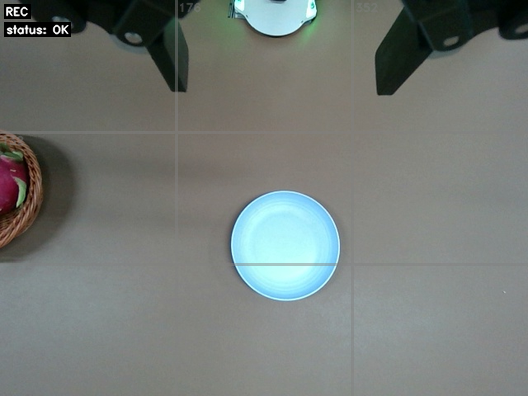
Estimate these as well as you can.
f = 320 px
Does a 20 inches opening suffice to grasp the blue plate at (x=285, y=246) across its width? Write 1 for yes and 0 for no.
1
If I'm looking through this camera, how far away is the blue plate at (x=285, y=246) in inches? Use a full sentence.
Looking through the camera, the blue plate at (x=285, y=246) is about 23.6 inches away.
